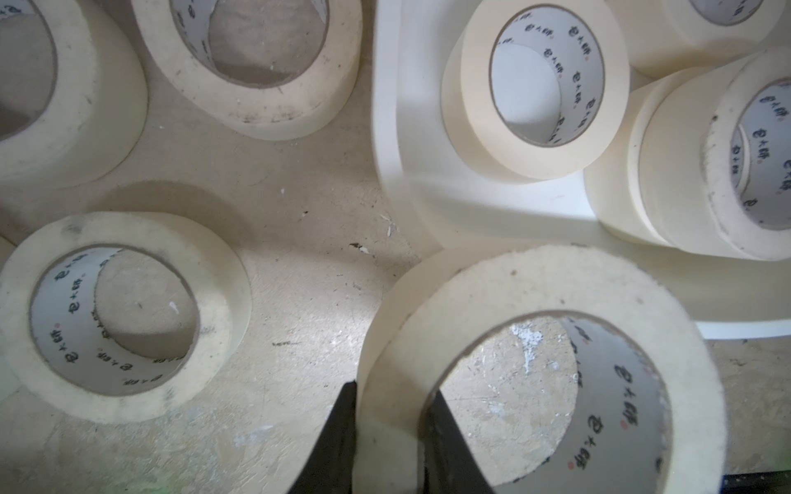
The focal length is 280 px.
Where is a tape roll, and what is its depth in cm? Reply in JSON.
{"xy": [105, 385], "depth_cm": 15.7}
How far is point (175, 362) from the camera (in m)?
0.183
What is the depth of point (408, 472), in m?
0.074
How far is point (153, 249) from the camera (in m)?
0.150
